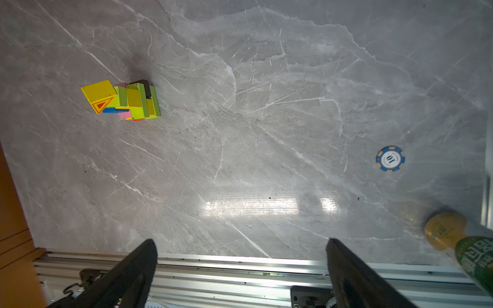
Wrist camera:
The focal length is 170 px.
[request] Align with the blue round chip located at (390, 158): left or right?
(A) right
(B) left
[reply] (A)
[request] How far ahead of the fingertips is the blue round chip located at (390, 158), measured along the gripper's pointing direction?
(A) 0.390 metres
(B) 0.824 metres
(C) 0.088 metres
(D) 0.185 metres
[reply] (D)
